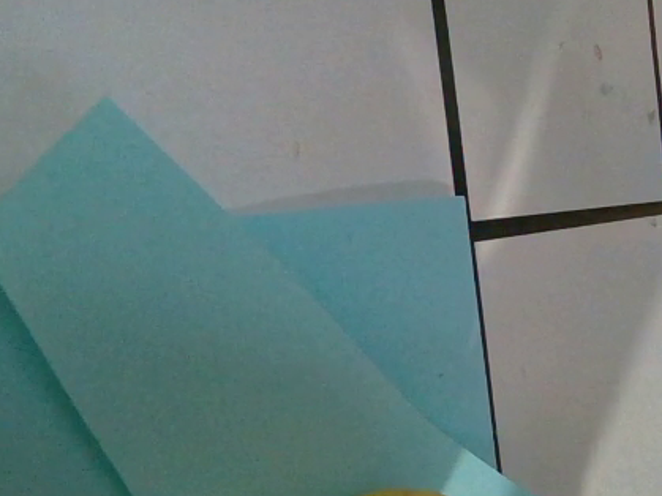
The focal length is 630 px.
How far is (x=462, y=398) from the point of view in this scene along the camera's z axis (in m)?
0.112

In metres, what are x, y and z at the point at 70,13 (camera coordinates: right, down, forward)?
(-0.029, -0.026, 0.075)

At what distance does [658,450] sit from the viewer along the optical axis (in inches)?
6.42

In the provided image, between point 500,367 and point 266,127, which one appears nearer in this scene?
point 266,127

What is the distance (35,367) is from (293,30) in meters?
0.058

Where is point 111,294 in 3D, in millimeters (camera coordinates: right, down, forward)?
(-25, 5, 73)

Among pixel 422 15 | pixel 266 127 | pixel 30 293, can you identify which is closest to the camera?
pixel 30 293

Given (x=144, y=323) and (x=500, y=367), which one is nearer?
(x=144, y=323)

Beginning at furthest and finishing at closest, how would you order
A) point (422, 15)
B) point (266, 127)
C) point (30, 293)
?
point (422, 15) → point (266, 127) → point (30, 293)

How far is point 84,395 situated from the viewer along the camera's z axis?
0.231 feet

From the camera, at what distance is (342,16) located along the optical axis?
0.102 meters

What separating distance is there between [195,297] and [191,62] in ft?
0.100

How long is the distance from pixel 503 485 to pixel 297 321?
2.26 inches

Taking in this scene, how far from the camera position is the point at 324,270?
94 millimetres

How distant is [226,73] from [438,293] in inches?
2.00

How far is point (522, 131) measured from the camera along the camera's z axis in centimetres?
13.2

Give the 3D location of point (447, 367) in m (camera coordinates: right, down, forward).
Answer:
(0.021, 0.022, 0.110)

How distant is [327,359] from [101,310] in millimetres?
32

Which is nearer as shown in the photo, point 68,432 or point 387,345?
point 68,432

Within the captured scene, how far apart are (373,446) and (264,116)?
5.2 centimetres

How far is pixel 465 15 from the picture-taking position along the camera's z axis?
0.122 metres

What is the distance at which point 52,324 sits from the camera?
0.226 ft

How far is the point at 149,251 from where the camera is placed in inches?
3.00
